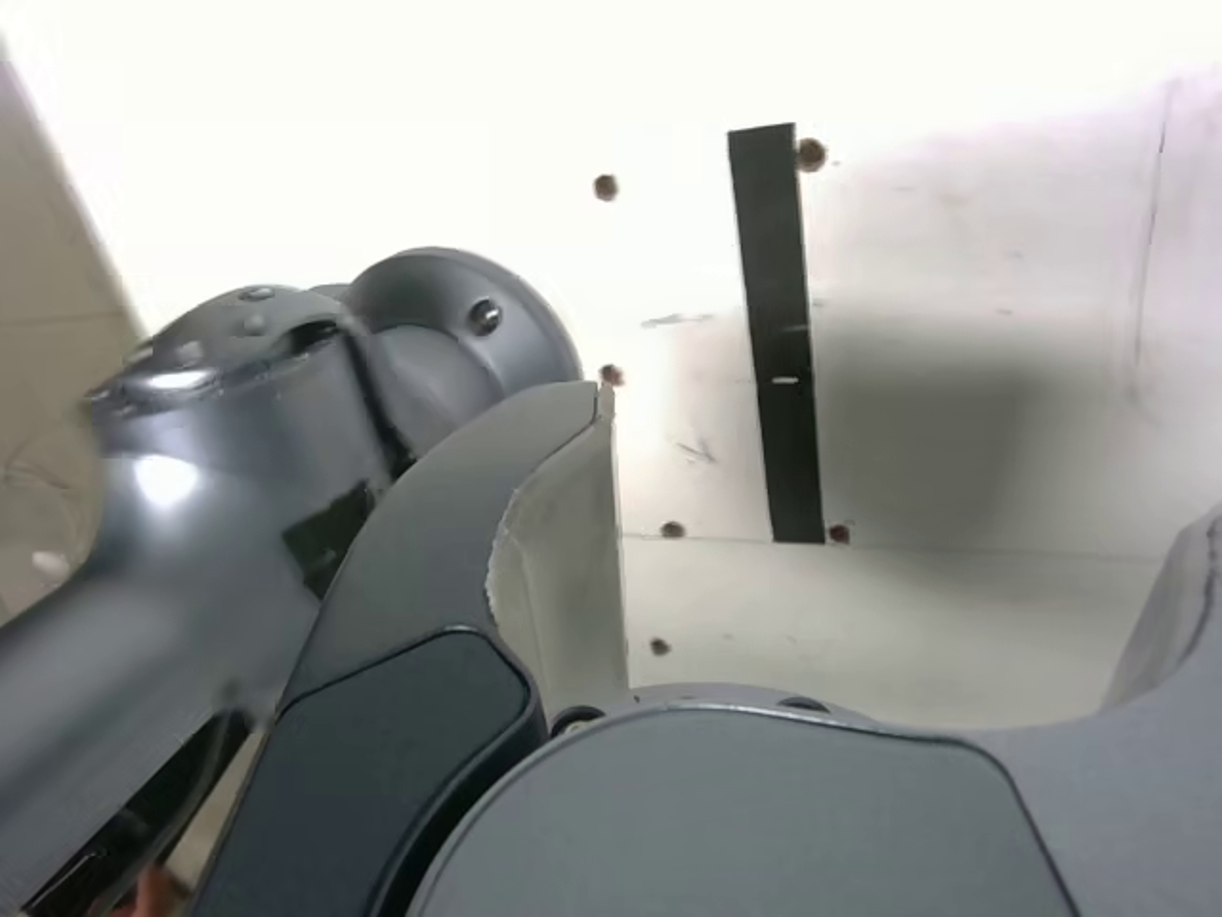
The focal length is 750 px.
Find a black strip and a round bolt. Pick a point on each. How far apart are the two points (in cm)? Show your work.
Black strip: pixel (760, 151), depth ≈ 22.0 cm
Round bolt: pixel (485, 316), depth ≈ 26.0 cm
Offset across the image ≈ 9.7 cm
Depth offset = 26.0 − 22.0 = 4.0 cm
Straight-line distance = √(offset across the image² + depth offset²) = √(9.7² + 4.0²) = 10.5 cm
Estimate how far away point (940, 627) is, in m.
0.285
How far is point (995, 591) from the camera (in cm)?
27.0
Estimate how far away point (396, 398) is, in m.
0.213
